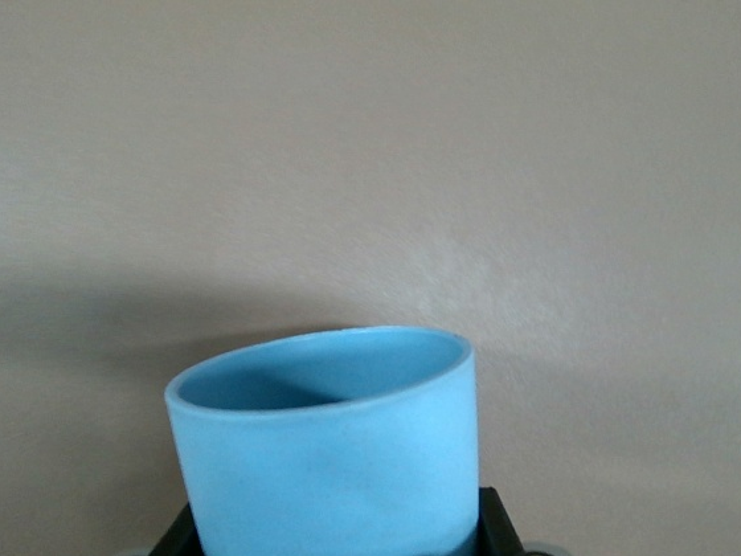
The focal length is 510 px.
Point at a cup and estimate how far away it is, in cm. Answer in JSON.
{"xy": [327, 444], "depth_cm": 9.9}
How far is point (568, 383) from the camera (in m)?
0.204
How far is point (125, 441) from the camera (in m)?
0.185
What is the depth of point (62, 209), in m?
0.180
